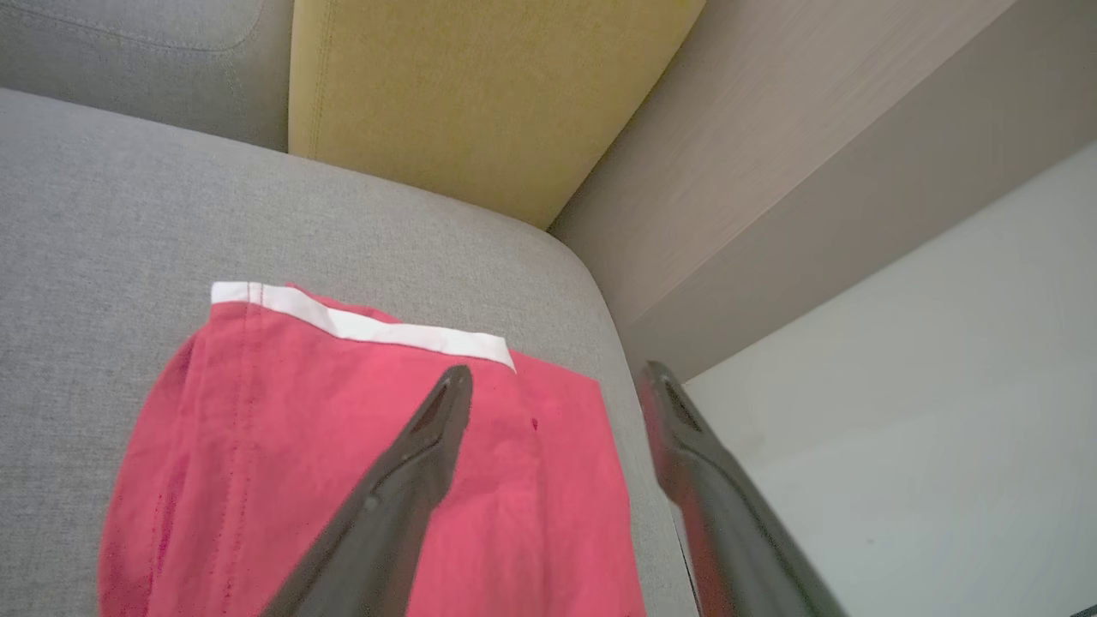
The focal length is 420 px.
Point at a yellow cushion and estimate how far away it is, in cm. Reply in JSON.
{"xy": [466, 97], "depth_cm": 36.1}
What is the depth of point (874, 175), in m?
0.31
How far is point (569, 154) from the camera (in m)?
0.43
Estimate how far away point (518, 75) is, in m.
0.35
